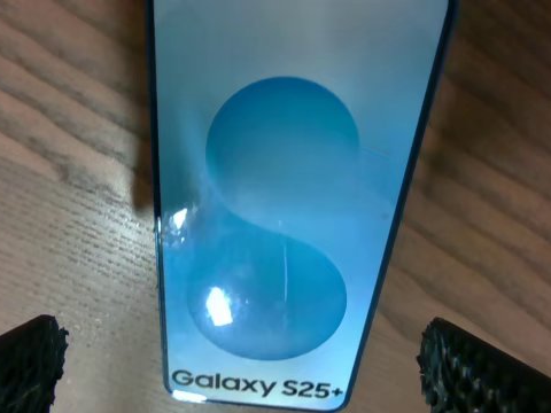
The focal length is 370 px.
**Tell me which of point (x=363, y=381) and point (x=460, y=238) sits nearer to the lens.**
point (x=460, y=238)

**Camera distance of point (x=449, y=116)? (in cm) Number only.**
11.3

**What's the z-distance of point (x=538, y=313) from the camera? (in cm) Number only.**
14.7

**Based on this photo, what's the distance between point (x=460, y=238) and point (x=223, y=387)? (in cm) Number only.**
10.5

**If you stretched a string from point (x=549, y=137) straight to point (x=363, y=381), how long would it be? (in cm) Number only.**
11.3

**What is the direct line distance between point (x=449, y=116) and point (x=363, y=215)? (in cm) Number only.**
3.8

